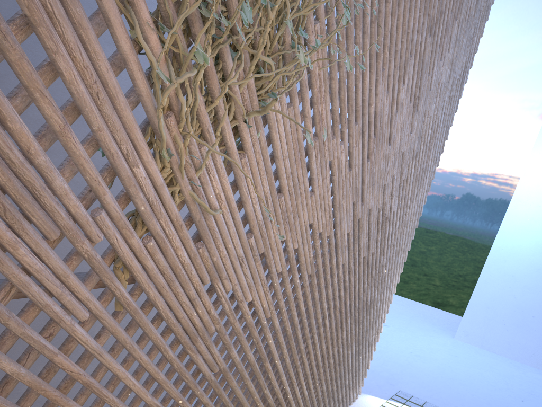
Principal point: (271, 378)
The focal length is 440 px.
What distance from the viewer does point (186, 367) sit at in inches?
67.5

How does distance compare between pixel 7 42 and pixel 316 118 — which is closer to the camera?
pixel 7 42

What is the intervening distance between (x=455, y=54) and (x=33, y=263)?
360 centimetres

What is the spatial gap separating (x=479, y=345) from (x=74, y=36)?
8.74 meters

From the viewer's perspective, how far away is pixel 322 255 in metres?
2.53

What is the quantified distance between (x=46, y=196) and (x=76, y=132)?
1801 mm

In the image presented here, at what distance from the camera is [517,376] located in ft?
23.7

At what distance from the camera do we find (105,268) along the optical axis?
3.56 ft

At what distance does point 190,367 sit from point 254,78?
0.99m

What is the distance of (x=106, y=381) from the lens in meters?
3.18

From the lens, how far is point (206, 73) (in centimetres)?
115

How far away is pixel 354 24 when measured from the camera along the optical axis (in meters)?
1.78

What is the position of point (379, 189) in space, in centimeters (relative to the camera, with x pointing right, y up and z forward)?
(70, 122, 281)

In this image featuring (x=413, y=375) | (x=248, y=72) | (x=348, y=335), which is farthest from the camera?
(x=413, y=375)

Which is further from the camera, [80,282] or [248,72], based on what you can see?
[248,72]

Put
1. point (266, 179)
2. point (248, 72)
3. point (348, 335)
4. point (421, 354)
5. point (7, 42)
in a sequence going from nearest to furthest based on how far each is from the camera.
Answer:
point (7, 42)
point (248, 72)
point (266, 179)
point (348, 335)
point (421, 354)

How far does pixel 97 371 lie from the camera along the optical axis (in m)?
1.29

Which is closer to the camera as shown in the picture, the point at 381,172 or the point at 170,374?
the point at 170,374

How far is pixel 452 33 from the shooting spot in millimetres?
2922

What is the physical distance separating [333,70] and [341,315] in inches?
65.3

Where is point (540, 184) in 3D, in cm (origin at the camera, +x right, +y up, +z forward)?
(450, 325, 727)

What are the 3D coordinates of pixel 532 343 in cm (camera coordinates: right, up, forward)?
(473, 64, 789)

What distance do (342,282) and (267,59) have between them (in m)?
1.69
